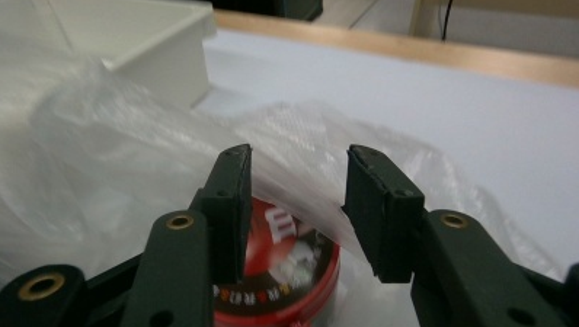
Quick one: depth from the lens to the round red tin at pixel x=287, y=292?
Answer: I'd say 10.5 centimeters.
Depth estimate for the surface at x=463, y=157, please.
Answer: 23.7 centimeters or so.
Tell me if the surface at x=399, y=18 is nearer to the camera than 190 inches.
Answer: Yep.
